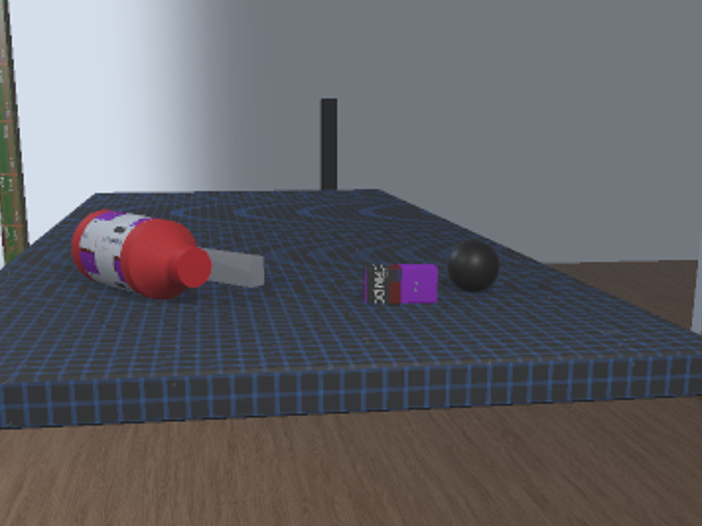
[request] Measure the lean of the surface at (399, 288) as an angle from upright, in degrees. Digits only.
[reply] 0
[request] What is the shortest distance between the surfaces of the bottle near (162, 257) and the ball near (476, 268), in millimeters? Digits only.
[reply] 192
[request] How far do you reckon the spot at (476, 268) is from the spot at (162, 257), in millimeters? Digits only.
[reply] 244
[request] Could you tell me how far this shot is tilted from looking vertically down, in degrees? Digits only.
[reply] 80
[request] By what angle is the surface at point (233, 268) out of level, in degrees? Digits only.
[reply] 90
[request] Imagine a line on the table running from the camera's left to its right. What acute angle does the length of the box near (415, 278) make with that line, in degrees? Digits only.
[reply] 7
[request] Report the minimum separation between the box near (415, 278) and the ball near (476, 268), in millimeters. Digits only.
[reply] 24
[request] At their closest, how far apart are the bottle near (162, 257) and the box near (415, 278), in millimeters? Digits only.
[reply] 117
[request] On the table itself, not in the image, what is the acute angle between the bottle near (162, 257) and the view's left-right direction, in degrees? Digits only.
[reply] 48
